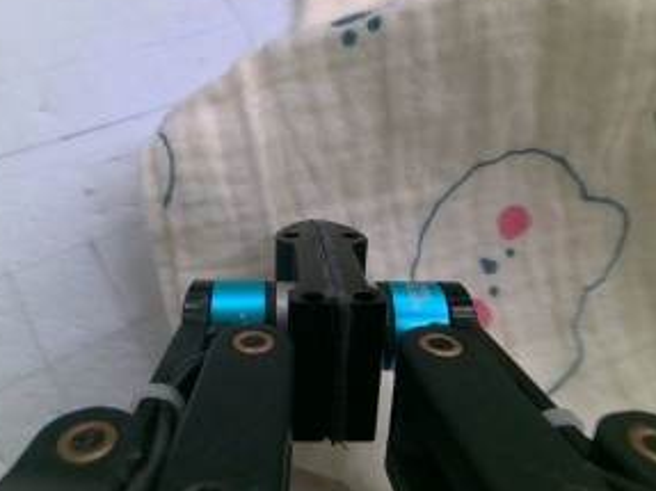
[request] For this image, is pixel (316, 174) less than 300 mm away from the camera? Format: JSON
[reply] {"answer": true}
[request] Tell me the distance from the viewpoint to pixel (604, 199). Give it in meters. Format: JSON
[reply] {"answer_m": 0.130}
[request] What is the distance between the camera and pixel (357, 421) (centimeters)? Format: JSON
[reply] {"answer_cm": 7.9}
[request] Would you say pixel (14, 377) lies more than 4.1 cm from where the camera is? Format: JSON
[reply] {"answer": true}
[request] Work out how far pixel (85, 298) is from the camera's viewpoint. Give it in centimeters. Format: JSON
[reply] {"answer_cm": 11.1}
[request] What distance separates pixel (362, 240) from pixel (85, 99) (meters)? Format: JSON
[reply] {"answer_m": 0.096}
